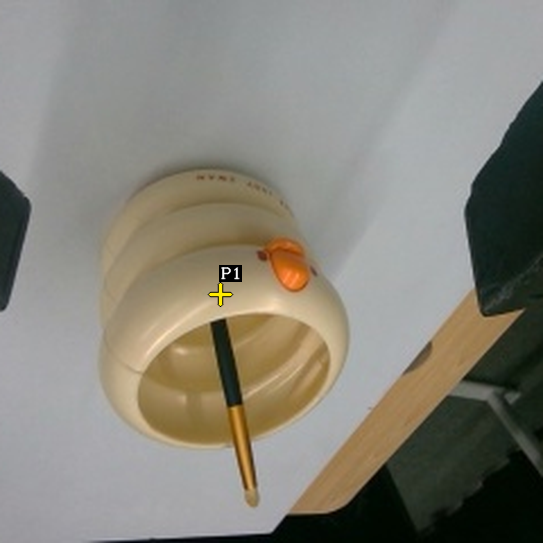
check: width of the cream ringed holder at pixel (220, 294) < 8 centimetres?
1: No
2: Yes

1

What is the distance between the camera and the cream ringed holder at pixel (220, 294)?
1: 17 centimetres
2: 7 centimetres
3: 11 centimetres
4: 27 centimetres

1

